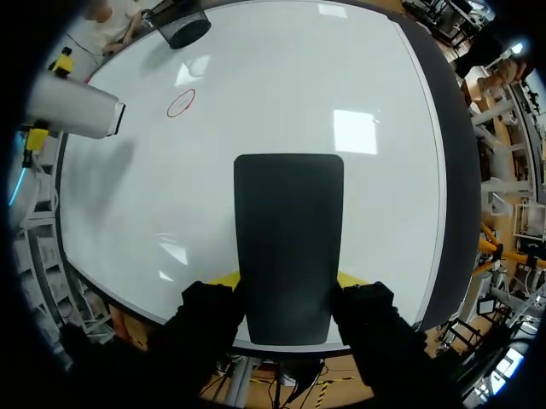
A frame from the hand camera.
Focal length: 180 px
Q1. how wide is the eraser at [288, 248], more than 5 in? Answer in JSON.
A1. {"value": false}

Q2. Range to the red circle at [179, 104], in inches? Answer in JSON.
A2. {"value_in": 6.9}

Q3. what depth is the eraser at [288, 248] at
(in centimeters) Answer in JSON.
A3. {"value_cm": 8.3}

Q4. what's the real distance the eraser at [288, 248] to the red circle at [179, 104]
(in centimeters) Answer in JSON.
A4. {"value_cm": 22.2}

